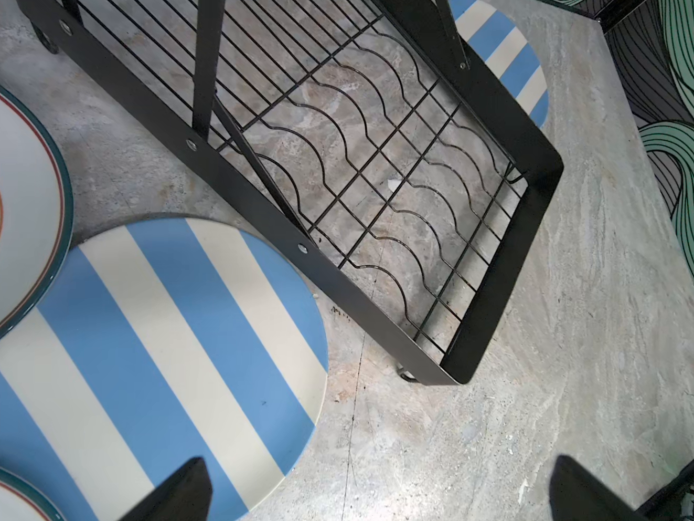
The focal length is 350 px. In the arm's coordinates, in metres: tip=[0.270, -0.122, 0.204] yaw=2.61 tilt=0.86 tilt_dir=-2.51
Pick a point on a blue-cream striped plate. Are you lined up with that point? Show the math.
Blue-cream striped plate: at (156, 360)
Spot straight below the gripper: (268, 419)
Error right in the image ≈ -0.078 m
Error up in the image ≈ 0.038 m
Image right, in the arm's axes = (cos(yaw), sin(yaw)) = (cos(2.61), sin(2.61)) = (-0.862, 0.507)
Image up, in the arm's axes = (-sin(yaw), cos(yaw)) = (-0.507, -0.862)
Move = error right · image right + error up · image up = -0.078 · (-0.862, 0.507) + 0.038 · (-0.507, -0.862) = (0.048, -0.072) m
New position = tip + move = (0.270, -0.122) + (0.048, -0.072) = (0.318, -0.194) m
Length of the move = √(0.048² + (-0.072)²) = 0.087 m
Lined up (within 0.02 m)? 0.087 ≥ 0.02, so no
